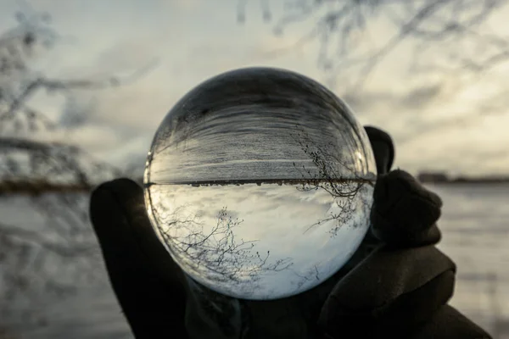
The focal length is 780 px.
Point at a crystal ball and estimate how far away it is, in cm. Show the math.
Pixel: (260, 183)
Edges: (250, 298), (269, 68)
Size in the image = √((269 - 250)² + (298 - 68)²) = 231 px
Actual size ≈ 8.0 cm
Depth = focal length · actual size / size in the image = 780 · 8.0 / 231 = 27.0 cm
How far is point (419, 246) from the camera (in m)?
0.314
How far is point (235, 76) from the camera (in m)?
0.284
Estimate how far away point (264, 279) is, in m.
0.274
